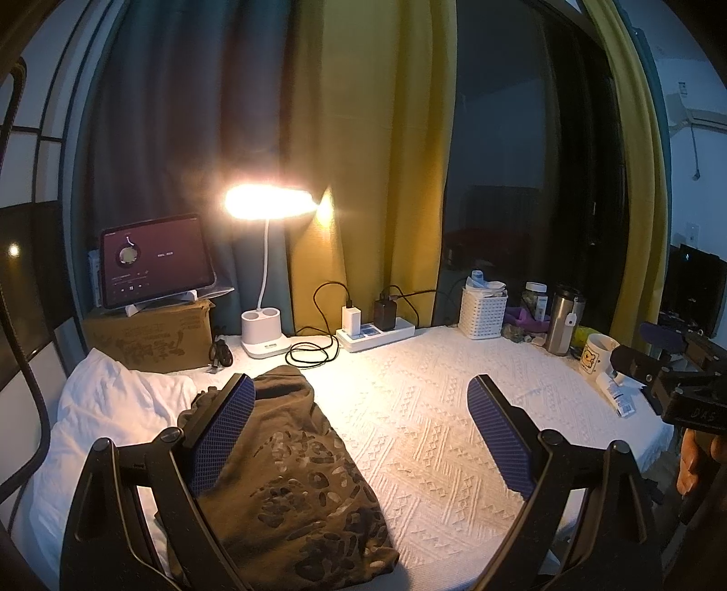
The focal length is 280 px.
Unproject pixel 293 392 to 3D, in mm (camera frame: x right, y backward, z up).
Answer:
(-107, -409, -145)

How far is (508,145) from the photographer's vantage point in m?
0.816

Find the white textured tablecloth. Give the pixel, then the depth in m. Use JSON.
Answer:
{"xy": [432, 409], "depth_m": 0.431}

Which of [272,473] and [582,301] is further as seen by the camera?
[582,301]

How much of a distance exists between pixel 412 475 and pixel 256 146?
0.607 meters

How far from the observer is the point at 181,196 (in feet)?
1.585

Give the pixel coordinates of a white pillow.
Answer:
(113, 400)

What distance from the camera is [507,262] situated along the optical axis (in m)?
0.811

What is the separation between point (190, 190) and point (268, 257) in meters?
0.233

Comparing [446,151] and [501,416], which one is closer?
[501,416]

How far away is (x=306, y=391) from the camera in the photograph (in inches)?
16.38

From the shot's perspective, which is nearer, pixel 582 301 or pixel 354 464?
pixel 354 464

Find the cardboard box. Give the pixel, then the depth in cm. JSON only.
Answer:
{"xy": [150, 336], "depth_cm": 39.9}

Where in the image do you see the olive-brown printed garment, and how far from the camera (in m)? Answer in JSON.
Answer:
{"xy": [291, 477], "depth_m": 0.253}

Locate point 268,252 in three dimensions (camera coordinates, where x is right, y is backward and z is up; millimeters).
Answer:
(-193, -550, 98)

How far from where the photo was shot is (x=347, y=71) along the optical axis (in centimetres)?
42.3

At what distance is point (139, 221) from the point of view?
458 millimetres

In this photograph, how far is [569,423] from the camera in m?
0.355

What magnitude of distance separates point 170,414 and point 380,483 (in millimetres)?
310

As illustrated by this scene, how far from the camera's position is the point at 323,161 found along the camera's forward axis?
0.484 m

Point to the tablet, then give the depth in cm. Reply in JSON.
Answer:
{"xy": [154, 259], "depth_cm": 42.7}

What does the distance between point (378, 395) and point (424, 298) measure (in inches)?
12.26
